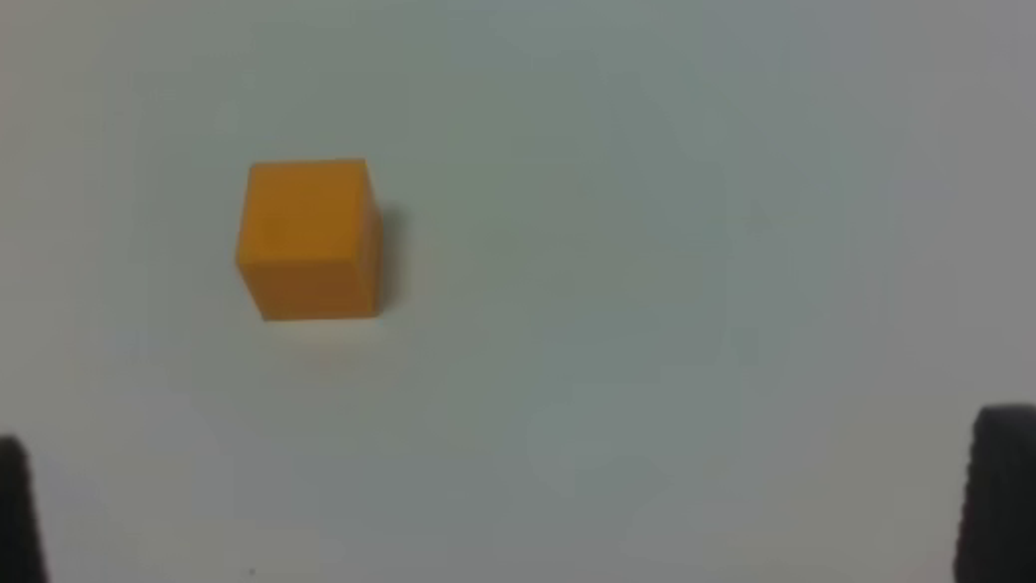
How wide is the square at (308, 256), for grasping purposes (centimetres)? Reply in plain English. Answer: It measures about 4.9 cm.
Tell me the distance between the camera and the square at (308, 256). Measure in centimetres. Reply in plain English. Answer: That's 38.7 cm.
